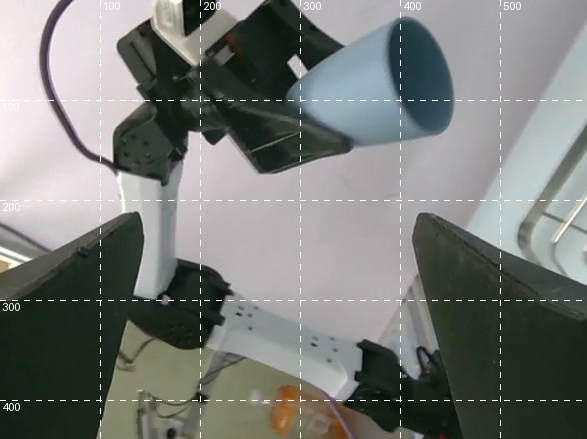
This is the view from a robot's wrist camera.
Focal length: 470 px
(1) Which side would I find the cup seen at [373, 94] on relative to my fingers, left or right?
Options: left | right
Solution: right
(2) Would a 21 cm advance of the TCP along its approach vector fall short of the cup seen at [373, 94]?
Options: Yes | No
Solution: No
